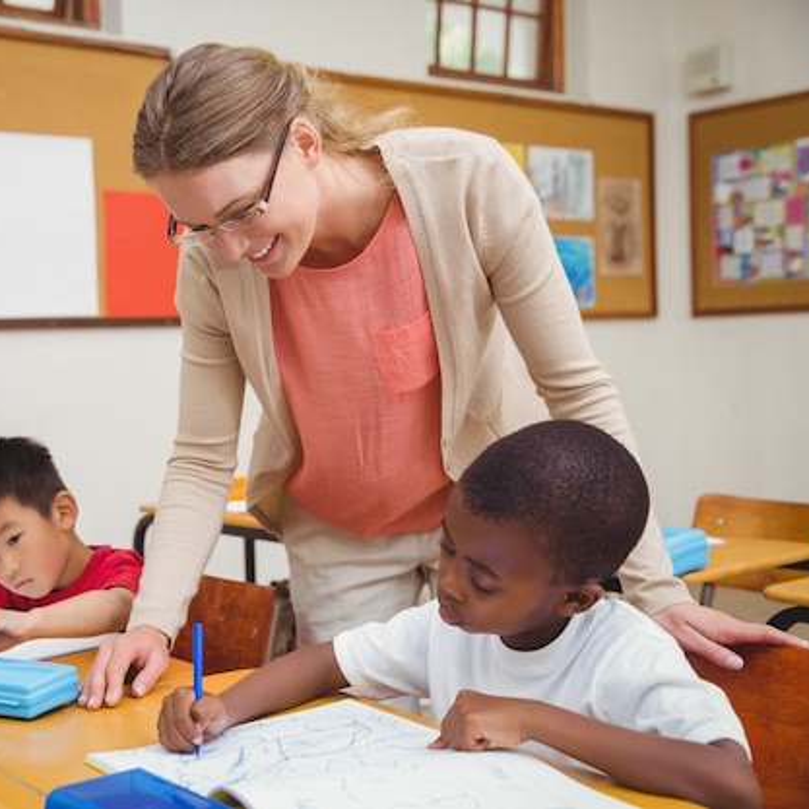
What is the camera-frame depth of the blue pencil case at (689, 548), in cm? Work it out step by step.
Edges: (683, 527), (683, 576)
Physical size across the view ≈ 9.3 cm
Size in pixels = 576 − 527 = 49 px
Focal length ≈ 1230 px
Depth = focal length × physical size ÷ size in pixels = 1230 × 9.3 ÷ 49 = 233.4 cm
